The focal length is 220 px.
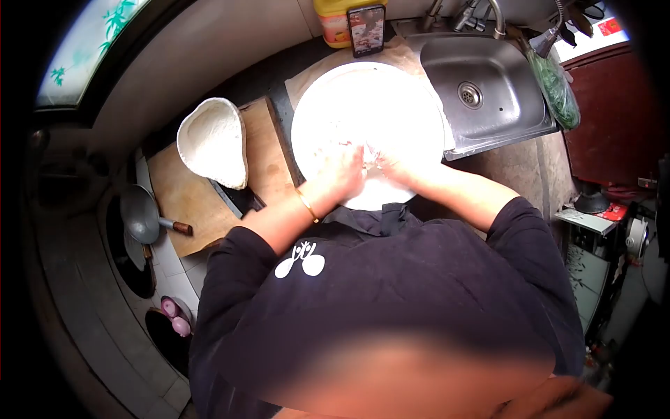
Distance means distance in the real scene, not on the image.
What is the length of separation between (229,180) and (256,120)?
0.495 ft

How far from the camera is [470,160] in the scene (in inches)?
52.88

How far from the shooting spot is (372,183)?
0.476m

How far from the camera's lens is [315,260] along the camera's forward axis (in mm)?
226

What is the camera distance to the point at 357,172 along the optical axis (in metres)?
0.376

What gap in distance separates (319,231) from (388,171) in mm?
179

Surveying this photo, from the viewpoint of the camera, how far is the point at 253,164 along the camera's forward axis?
0.450 meters

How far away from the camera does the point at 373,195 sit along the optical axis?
1.442 feet

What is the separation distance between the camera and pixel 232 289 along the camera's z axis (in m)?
0.214

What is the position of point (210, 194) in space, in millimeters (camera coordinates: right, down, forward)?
(-351, -37, 474)

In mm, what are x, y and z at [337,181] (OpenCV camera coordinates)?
(-15, -46, 359)

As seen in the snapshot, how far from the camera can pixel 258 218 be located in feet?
1.009

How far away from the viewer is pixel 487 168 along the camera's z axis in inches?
48.76

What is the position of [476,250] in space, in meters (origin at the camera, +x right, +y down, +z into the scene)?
(0.142, 0.046, 0.201)

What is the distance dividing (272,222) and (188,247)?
0.454 meters

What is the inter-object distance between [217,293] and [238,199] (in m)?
0.303
